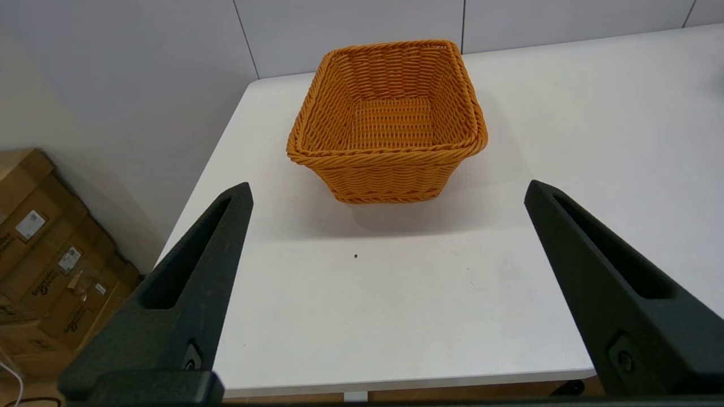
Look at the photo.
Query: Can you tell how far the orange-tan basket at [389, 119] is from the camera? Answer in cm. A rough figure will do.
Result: 54 cm
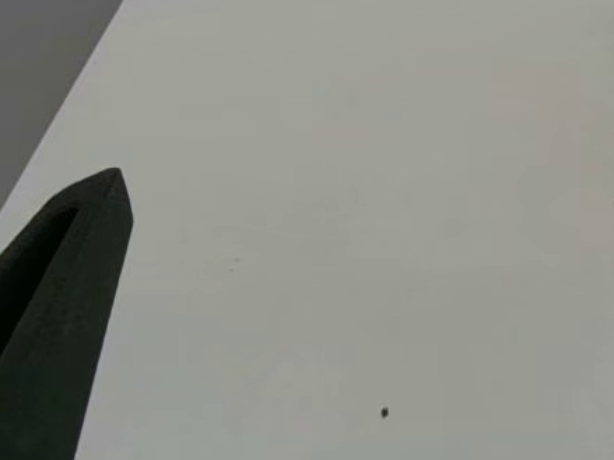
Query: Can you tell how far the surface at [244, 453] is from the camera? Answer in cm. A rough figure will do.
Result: 36 cm
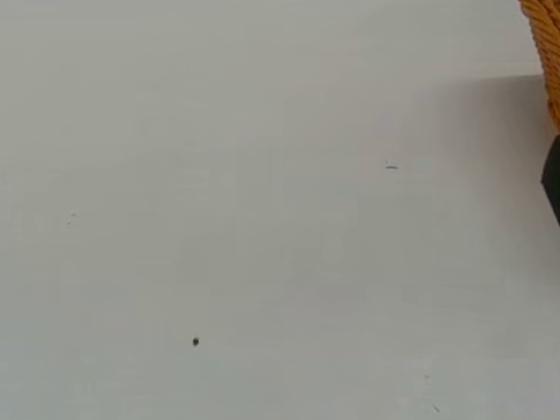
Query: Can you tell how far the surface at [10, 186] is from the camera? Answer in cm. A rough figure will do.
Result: 46 cm
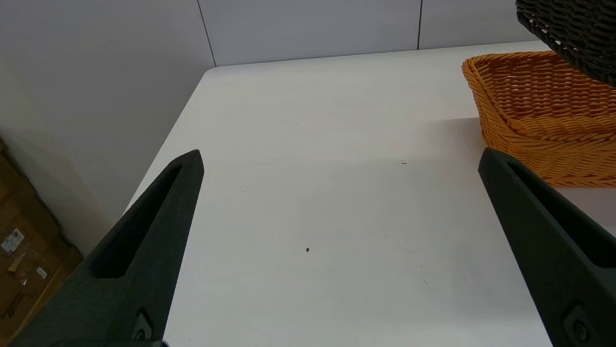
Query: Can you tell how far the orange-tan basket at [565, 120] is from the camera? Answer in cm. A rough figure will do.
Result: 47 cm
